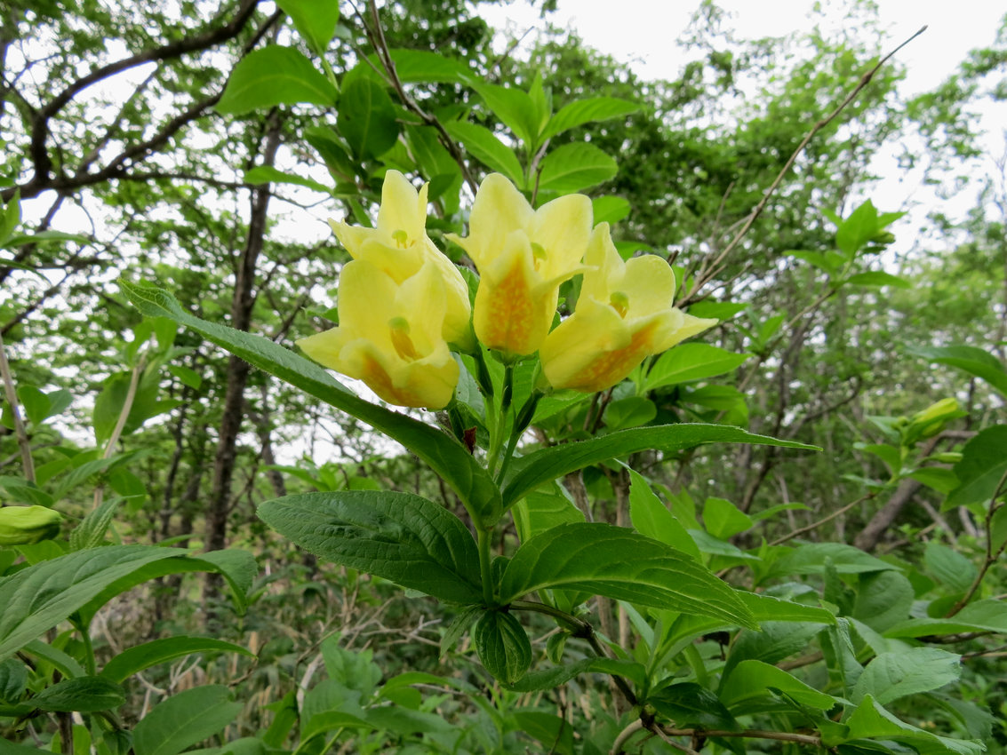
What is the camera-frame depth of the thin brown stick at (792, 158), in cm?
26.8
